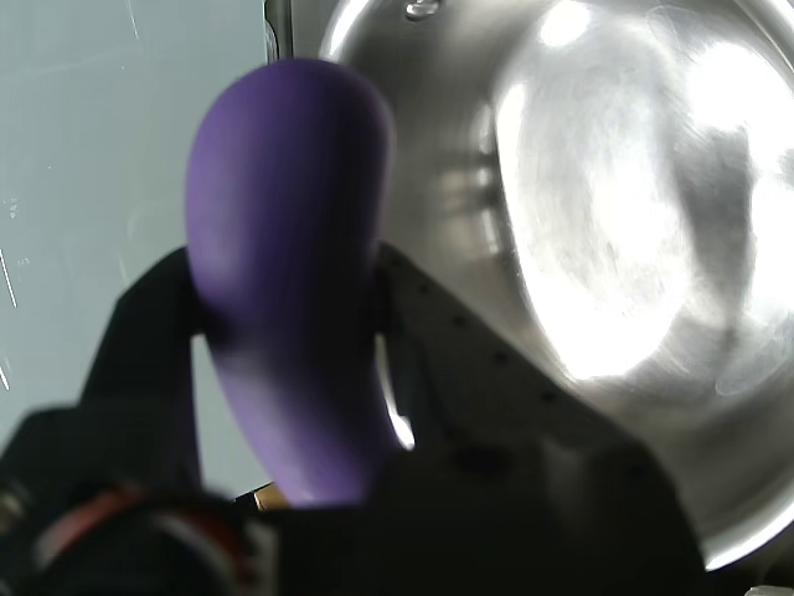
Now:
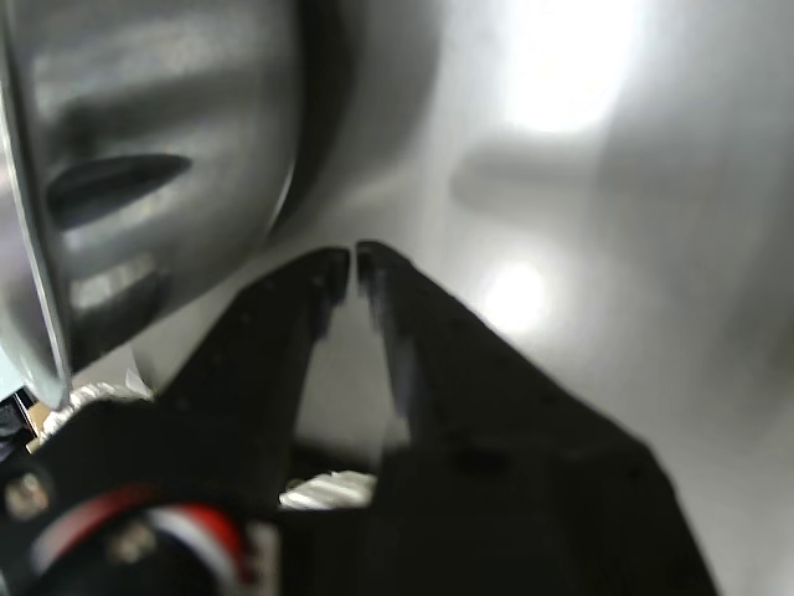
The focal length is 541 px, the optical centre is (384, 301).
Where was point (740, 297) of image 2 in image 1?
out of view
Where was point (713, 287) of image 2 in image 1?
out of view
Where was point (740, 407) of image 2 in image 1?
out of view
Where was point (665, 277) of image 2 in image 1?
out of view
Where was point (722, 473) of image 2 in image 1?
out of view
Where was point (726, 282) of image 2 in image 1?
out of view
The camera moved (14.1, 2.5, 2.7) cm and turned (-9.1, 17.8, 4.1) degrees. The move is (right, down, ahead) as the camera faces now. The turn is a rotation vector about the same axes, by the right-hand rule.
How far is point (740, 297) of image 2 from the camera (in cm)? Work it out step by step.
Same point in image 1: out of view, so can't triangulate
Depth by eye ≈ 10.9 cm
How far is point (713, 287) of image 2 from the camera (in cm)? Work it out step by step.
Same point in image 1: out of view, so can't triangulate
Depth by eye ≈ 11.3 cm
